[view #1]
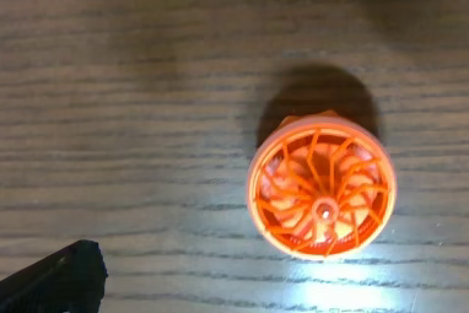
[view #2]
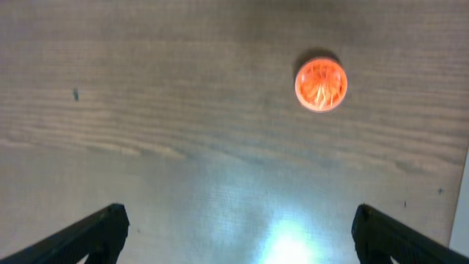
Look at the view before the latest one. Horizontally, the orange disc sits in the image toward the right.
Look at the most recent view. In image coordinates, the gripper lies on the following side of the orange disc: left.
